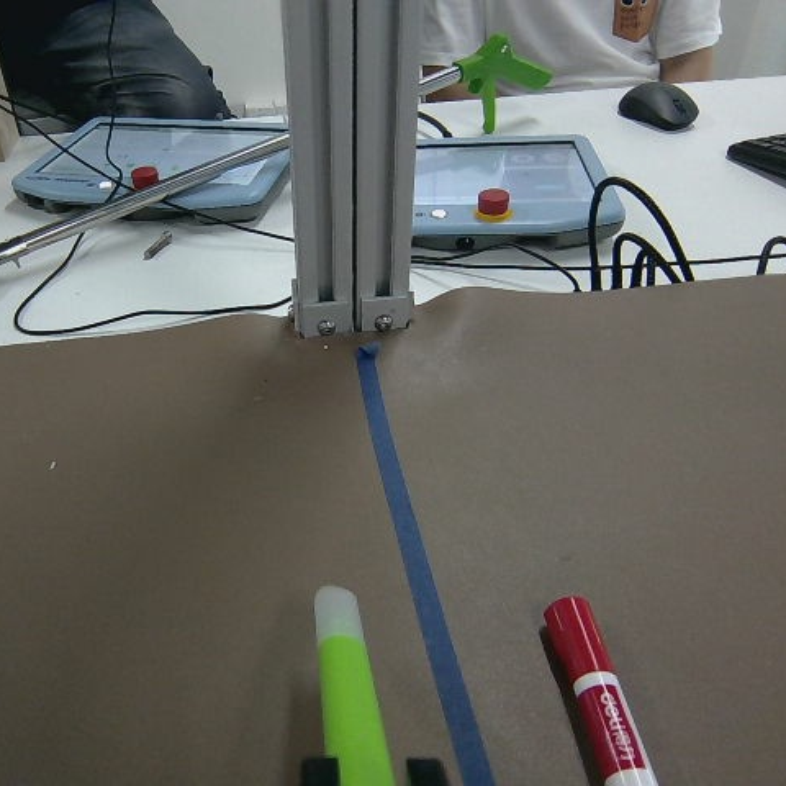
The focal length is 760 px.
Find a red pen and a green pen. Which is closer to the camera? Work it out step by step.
Red pen: at (621, 729), depth ~ 24.3 cm
Green pen: at (356, 737), depth ~ 18.3 cm
Depths: 18.3 < 24.3
Answer: green pen
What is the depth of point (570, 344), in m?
0.427
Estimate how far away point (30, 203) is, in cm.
85.3
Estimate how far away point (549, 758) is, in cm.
24.8
